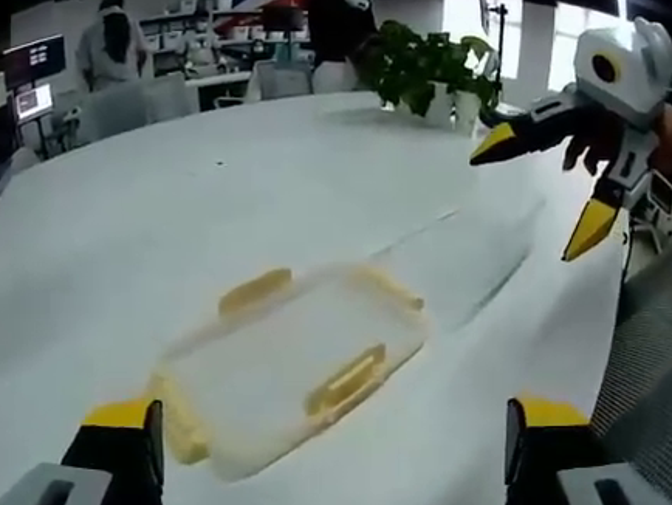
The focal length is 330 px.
the surface at <522, 70> depth value (cm) = 386.6
range to the surface at <318, 422> (cm) = 17.1
the surface at <284, 17> distance from lens (cm) = 321.2
the surface at <301, 341> distance to camera (cm) = 22.3
